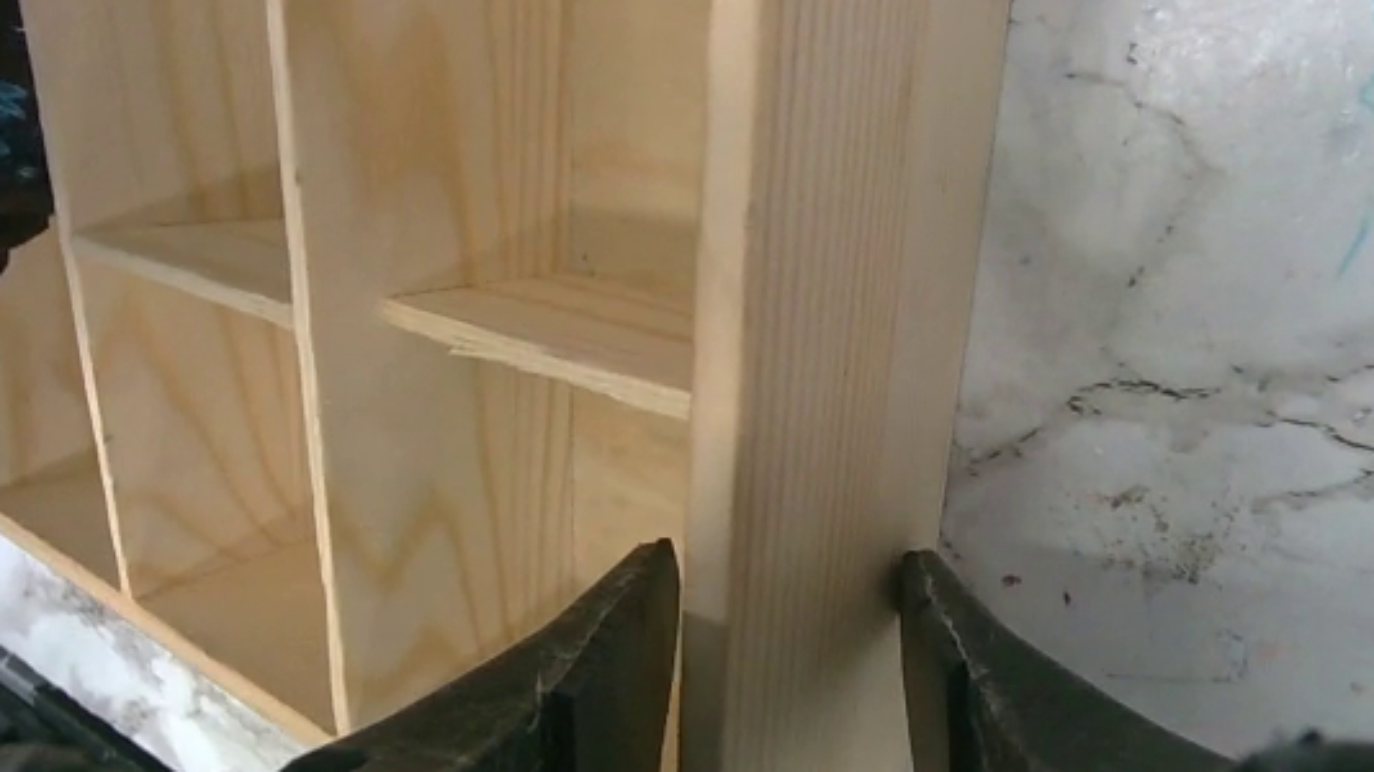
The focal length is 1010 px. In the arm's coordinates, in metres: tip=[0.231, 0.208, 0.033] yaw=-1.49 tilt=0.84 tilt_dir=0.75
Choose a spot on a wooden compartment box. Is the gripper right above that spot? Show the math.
Wooden compartment box: pixel (521, 165)
Going straight down, the gripper lands at: (858, 536)
Gap right in the picture: about -0.050 m
Gap up in the picture: about 0.060 m
Picture right, in the arm's axes = (cos(yaw), sin(yaw)) = (cos(-1.49), sin(-1.49)) = (0.081, -0.997)
Picture up, in the arm's axes = (-sin(yaw), cos(yaw)) = (0.997, 0.081)
Move = gap right * picture right + gap up * picture up = -0.050 * (0.081, -0.997) + 0.060 * (0.997, 0.081) = (0.056, 0.055) m
New position = tip + move = (0.231, 0.208) + (0.056, 0.055) = (0.287, 0.263) m
Distance to move = sqrt(0.056^2 + 0.055^2) = 0.078 m
Lined up (within 0.02 m)? 0.078 >= 0.02, so no
